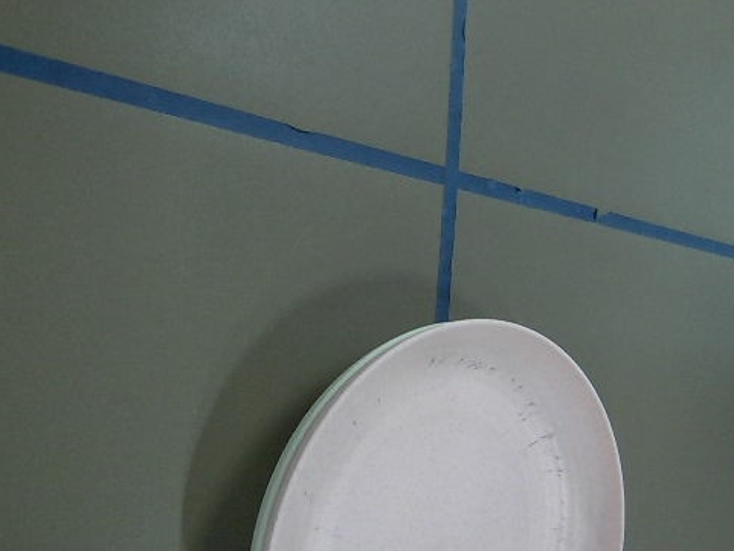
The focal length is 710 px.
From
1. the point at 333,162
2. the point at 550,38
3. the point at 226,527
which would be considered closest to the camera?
the point at 226,527

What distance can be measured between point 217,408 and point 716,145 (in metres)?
0.440

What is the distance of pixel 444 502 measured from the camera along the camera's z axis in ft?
1.185

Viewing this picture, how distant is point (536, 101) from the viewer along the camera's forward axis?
1.412 feet

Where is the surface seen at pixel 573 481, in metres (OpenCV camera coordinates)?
(0.117, 0.117, 0.406)

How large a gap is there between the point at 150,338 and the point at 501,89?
9.71 inches

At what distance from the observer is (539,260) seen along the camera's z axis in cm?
42.8

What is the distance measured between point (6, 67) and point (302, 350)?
0.550 feet

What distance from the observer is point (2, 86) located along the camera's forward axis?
0.257m

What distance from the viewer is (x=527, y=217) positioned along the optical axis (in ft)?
1.388

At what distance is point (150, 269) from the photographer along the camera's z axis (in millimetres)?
288

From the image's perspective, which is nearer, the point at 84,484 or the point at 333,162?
the point at 84,484

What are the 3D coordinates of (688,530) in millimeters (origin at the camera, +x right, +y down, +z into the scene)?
(231, 183, 515)

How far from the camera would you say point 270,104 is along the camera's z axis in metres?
0.324

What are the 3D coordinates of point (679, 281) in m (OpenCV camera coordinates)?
(0.223, 0.004, 0.517)

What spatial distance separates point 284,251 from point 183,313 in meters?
0.056

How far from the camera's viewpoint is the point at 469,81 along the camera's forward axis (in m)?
0.398

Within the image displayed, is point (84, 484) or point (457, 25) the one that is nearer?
point (84, 484)

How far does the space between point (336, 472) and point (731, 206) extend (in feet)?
1.336

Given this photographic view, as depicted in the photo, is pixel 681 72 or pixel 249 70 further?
pixel 681 72

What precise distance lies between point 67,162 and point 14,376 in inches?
3.27

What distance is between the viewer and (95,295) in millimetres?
275

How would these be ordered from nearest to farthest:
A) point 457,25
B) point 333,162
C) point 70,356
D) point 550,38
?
point 70,356, point 333,162, point 457,25, point 550,38
